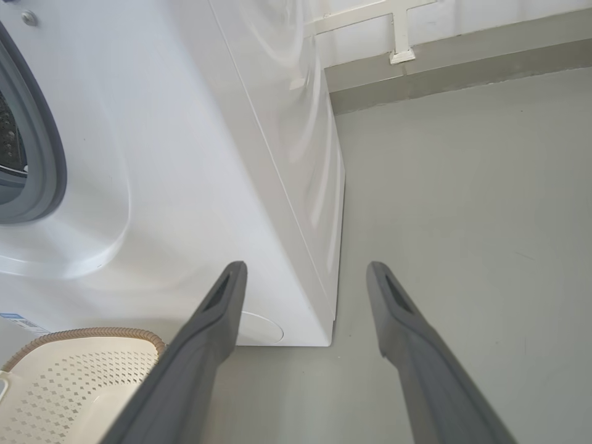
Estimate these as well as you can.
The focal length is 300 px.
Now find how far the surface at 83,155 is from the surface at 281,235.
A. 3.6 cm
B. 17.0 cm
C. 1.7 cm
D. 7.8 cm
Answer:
B. 17.0 cm
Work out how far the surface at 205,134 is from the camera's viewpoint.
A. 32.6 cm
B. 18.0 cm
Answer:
B. 18.0 cm
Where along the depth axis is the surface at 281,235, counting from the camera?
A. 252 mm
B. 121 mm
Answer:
A. 252 mm
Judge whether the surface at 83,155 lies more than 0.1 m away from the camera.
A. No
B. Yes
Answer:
B. Yes
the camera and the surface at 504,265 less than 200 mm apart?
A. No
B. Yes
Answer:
A. No
